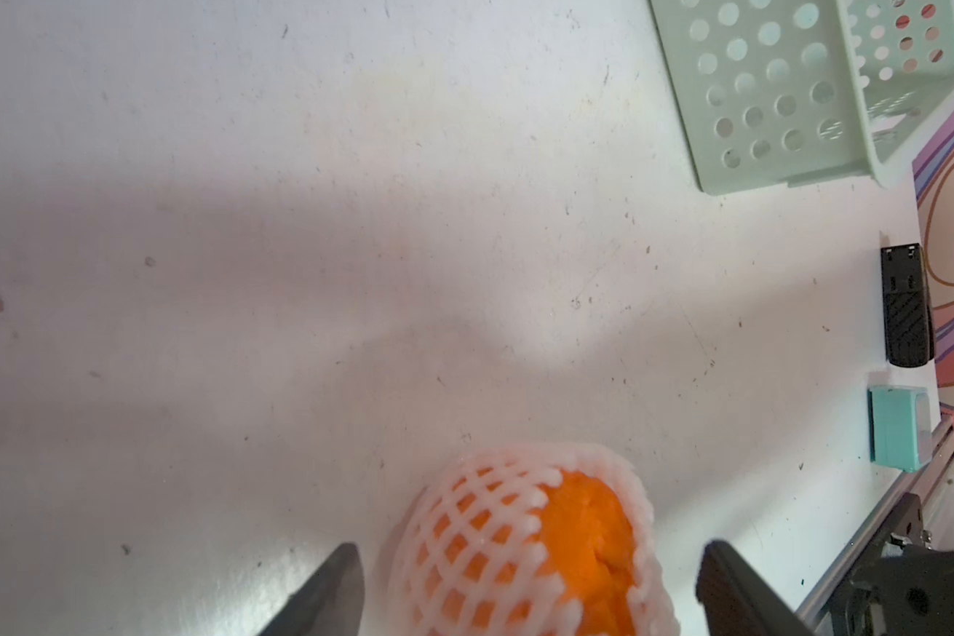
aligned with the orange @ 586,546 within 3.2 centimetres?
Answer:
yes
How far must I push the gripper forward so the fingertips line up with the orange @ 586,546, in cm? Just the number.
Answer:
1.4
